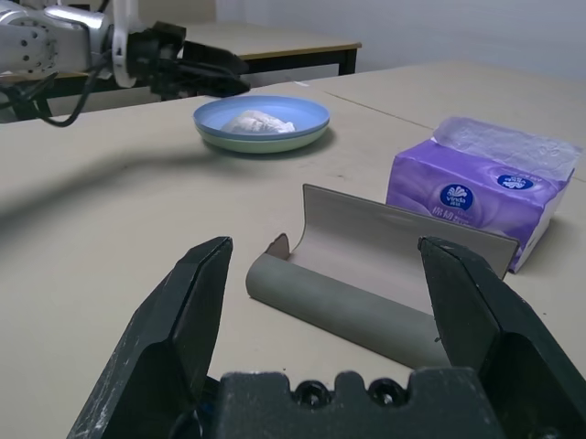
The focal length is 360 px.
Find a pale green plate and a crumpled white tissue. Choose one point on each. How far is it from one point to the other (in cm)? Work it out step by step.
Pale green plate: at (274, 143), depth ≈ 43.8 cm
Crumpled white tissue: at (259, 122), depth ≈ 44.7 cm
Gap in the image plane ≈ 3.4 cm
Depth gap = 44.7 - 43.8 = 0.9 cm
Straight-line distance = sqrt(gap in the image plane^2 + depth gap^2) = sqrt(3.4^2 + 0.9^2) = 3.5 cm
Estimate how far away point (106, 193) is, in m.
0.37
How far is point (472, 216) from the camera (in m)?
0.28
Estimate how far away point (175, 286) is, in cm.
9.2
